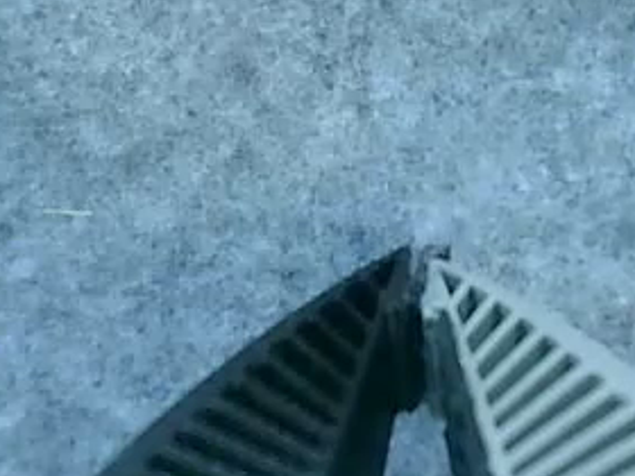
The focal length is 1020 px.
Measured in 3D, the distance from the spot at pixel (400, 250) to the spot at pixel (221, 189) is 2.7 centimeters.
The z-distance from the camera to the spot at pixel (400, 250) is 13.5 centimeters.
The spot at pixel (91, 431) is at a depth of 15.3 centimeters.
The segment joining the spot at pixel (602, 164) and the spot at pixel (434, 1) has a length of 3.1 centimeters.
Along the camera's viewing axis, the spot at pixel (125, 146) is 14.9 centimeters out.
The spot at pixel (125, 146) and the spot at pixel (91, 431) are 4.0 centimeters apart.
